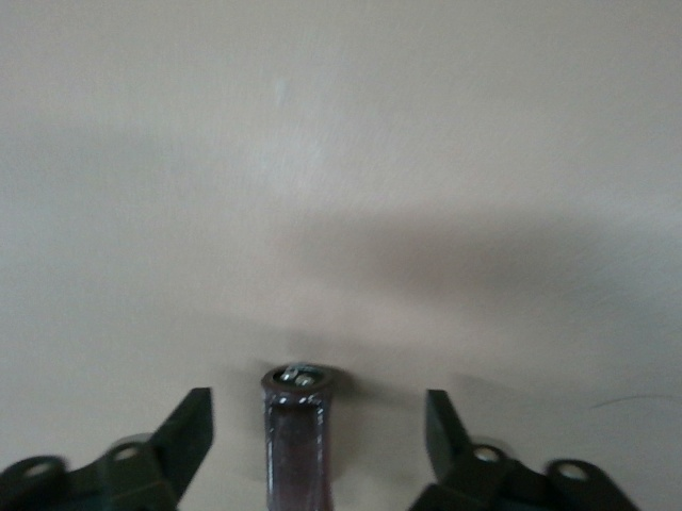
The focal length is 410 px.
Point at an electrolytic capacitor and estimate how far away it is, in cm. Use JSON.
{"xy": [296, 389], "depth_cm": 16.1}
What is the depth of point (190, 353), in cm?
19.3
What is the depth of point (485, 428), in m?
0.173
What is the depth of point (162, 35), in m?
0.179
